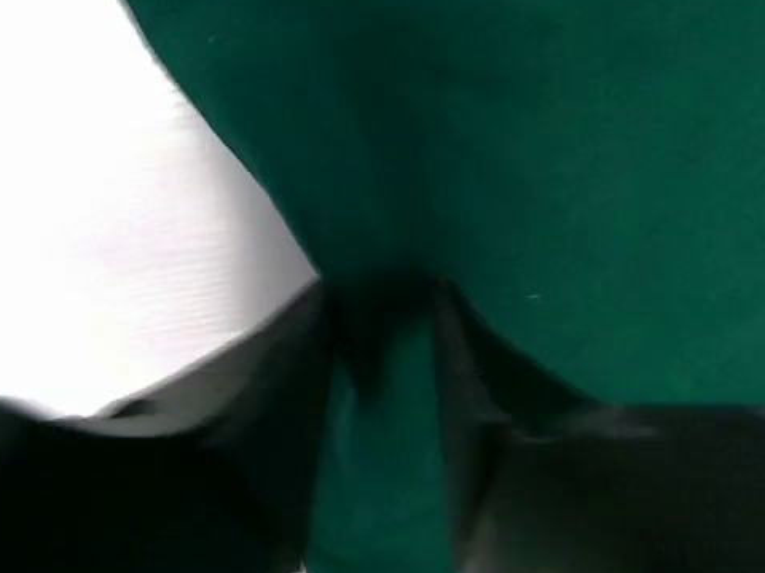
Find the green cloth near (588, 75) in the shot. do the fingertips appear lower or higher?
Lower.
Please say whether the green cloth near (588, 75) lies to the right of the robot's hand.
Yes.
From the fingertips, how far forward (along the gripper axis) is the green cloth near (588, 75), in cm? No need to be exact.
3 centimetres.
